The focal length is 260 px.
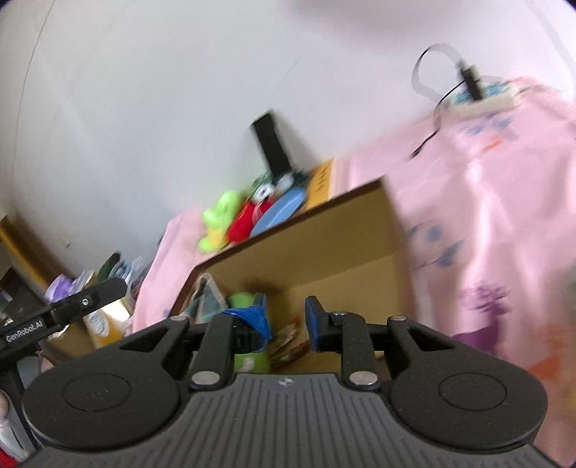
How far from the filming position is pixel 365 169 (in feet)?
1.772

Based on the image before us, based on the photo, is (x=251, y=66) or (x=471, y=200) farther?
(x=251, y=66)

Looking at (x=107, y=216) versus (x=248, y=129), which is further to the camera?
(x=107, y=216)

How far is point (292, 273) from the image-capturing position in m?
0.388

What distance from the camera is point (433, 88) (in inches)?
19.33

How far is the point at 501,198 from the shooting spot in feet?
0.867

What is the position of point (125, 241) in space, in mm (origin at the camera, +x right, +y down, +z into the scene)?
(-769, 25, 1097)

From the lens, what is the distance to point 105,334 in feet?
2.190

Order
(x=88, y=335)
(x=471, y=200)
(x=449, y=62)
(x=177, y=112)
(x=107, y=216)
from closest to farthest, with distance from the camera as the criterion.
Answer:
(x=471, y=200) < (x=449, y=62) < (x=177, y=112) < (x=88, y=335) < (x=107, y=216)

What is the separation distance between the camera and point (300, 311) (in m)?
0.364

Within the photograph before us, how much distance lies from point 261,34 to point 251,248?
1.643 ft

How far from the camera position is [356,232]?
0.323 meters

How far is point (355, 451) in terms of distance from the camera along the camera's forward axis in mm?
36

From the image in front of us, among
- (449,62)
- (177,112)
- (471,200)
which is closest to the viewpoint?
(471,200)

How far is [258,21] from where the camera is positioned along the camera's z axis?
0.469 meters

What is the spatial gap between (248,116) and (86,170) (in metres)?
0.769

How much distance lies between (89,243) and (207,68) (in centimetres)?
120.8

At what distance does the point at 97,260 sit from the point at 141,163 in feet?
2.989

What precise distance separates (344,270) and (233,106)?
1.687 feet

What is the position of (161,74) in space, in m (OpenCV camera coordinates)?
(-0.353, -0.447, 0.580)

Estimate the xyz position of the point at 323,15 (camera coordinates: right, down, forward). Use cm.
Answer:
(7.8, -48.7, 43.8)

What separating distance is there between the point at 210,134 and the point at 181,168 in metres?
0.164

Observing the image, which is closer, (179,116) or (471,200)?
(471,200)
